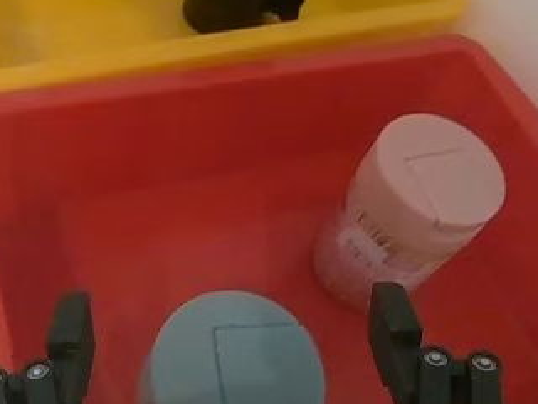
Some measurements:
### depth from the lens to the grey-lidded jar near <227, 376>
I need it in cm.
Approximately 17.7 cm.

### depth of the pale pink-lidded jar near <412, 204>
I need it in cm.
Approximately 22.5 cm.

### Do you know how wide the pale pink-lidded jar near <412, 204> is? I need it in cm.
Approximately 4.6 cm.

